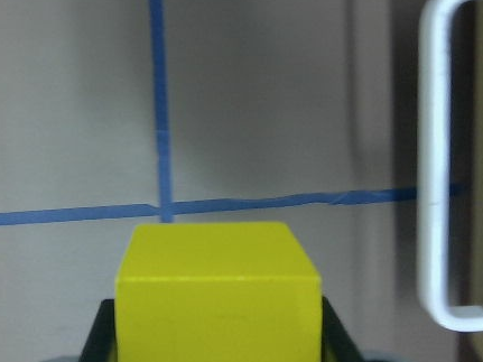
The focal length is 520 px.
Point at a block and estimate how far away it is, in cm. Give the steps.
Location: (219, 302)
Edge pixels: (115, 314), (321, 314)
Size in the image = 321 - 115 = 206 px
Real size: about 5.3 cm
Depth = focal length * real size / size in the image = 520 * 5.3 / 206 = 13.4 cm
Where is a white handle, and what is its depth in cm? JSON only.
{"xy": [435, 21], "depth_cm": 23.2}
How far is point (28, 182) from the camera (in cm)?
39.0
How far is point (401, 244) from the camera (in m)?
0.408
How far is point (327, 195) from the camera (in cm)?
39.9
